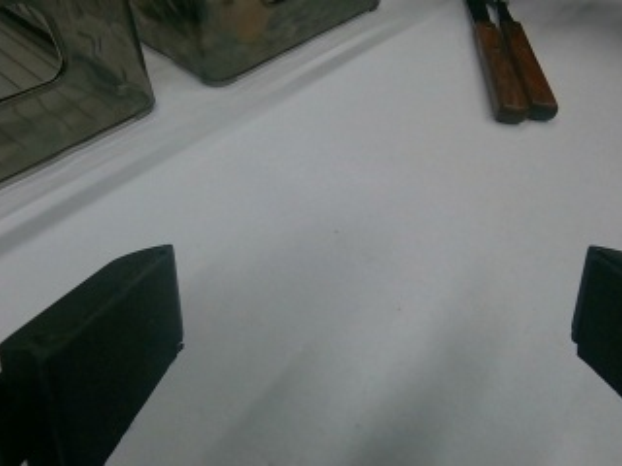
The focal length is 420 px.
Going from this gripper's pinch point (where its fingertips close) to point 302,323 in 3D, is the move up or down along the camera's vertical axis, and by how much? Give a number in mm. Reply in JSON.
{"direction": "down", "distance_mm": 23}

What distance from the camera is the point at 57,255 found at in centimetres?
15.6

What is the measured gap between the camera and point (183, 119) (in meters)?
0.205

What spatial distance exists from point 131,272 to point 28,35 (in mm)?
224

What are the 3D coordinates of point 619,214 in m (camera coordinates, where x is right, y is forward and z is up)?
(0.139, 0.181, 0.008)

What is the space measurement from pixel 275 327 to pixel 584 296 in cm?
9.2

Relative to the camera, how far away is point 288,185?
182mm

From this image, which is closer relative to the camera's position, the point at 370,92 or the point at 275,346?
the point at 275,346

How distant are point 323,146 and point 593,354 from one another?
144mm

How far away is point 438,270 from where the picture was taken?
158 millimetres

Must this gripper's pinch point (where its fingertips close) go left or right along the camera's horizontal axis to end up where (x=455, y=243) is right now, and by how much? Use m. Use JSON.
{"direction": "right", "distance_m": 0.041}

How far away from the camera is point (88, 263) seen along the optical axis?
154 mm

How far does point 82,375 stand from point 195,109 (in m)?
0.169

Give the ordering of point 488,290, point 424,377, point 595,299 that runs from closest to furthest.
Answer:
point 595,299 < point 424,377 < point 488,290

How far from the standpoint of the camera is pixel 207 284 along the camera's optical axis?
15.1 cm

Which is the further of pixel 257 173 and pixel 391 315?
pixel 257 173

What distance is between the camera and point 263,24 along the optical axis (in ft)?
0.714

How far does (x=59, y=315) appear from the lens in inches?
2.57

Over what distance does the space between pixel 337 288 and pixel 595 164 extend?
0.499ft

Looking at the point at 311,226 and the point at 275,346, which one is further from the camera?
the point at 311,226

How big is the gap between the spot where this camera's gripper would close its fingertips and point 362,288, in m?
0.042

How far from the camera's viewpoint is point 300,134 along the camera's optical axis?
7.97 inches

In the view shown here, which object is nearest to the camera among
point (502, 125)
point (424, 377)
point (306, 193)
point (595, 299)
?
point (595, 299)

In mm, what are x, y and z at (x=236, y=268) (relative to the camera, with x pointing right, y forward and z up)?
(-27, 155, -13)

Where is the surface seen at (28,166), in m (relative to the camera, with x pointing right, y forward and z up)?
(-0.114, 0.177, 0.027)

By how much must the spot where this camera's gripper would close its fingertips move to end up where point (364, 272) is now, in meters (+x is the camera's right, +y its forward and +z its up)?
(0.003, 0.044, -0.007)

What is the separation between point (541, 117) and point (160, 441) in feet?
0.738
